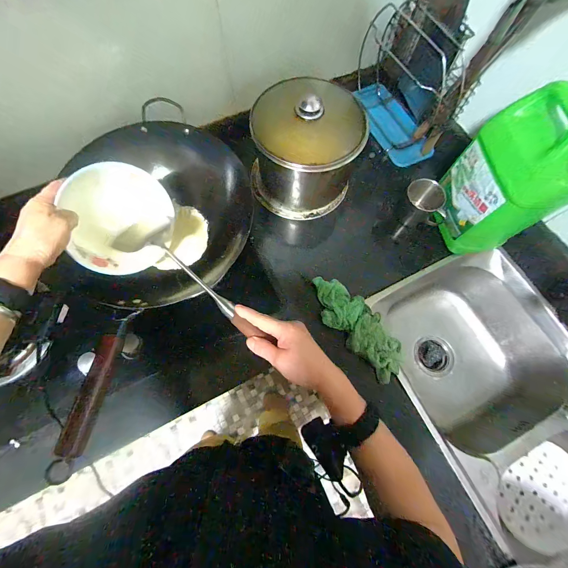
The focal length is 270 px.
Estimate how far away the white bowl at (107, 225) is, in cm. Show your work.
Opposite edges: (54, 205), (173, 205)
Physical size ≈ 19.4 cm
Size in pixels = 173 − 54 = 119 px
Depth = focal length × physical size ÷ size in pixels = 270 × 19.4 ÷ 119 = 44.0 cm
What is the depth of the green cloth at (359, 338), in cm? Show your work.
Opposite edges: (312, 279), (399, 370)
Physical size ≈ 26.1 cm
Size in pixels = √((399 − 312)² + (370 − 279)²) = 126 px
Depth = focal length × physical size ÷ size in pixels = 270 × 26.1 ÷ 126 = 55.9 cm
